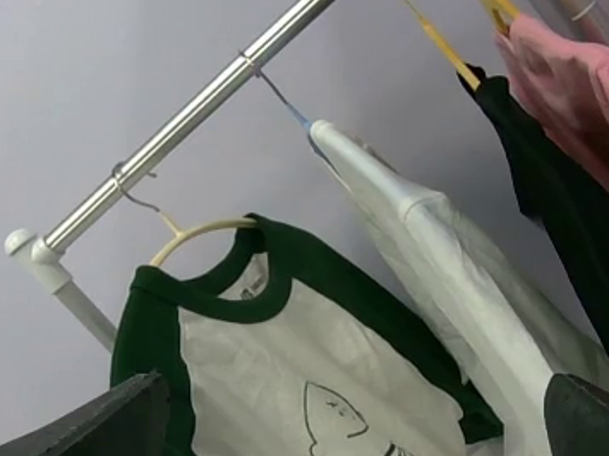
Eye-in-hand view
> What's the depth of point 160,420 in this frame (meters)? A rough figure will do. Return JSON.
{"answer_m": 0.15}
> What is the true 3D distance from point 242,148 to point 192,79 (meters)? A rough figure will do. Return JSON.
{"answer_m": 0.09}
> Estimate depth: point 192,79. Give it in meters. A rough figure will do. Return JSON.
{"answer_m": 0.78}
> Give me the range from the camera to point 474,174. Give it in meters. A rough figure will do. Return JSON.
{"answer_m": 0.79}
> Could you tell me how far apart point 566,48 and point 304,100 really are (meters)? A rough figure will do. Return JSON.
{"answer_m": 0.42}
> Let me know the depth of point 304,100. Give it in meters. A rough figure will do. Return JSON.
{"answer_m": 0.78}
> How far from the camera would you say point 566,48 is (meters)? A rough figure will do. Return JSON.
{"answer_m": 0.39}
